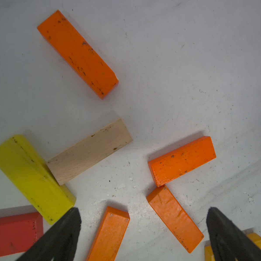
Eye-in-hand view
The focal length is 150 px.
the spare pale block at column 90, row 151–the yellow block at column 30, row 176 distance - 61 millimetres.
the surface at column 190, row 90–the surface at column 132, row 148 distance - 107 millimetres.
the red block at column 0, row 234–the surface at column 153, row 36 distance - 258 millimetres.
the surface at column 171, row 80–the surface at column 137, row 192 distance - 142 millimetres.
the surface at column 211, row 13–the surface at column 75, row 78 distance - 202 millimetres.
